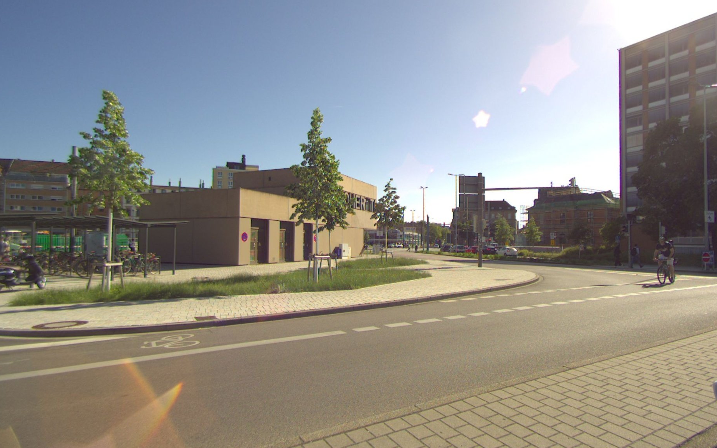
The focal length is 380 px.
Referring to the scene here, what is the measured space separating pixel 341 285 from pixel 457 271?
8207 mm

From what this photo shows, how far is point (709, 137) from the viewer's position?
4186cm

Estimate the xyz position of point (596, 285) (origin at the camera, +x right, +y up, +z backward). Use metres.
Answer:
(7.84, -1.96, -12.57)

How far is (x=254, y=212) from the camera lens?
24.7 m

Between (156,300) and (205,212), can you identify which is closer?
(156,300)

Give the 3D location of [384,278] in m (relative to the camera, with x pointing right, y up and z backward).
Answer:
(1.00, -2.00, -14.54)

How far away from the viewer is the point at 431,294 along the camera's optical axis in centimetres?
1023

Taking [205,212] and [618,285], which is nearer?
[618,285]

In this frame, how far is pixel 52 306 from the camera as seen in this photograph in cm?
871

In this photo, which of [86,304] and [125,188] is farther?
[125,188]

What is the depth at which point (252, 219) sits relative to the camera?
24.8 m

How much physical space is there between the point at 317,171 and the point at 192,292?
5.86 meters

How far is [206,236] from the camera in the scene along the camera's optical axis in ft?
79.4

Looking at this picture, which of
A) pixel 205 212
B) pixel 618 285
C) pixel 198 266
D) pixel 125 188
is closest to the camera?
pixel 125 188

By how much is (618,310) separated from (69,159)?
1444 centimetres

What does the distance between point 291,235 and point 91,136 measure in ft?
59.2

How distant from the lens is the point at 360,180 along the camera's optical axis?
39.7 meters

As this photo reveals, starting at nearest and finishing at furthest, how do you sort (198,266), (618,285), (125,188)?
(125,188), (618,285), (198,266)

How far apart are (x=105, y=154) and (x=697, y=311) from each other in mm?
15061

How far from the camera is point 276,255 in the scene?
26617 mm

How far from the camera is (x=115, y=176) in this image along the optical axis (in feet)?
37.3

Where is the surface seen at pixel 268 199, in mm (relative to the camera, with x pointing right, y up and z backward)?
(-6097, 1605, -25894)

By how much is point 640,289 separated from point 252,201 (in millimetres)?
20287
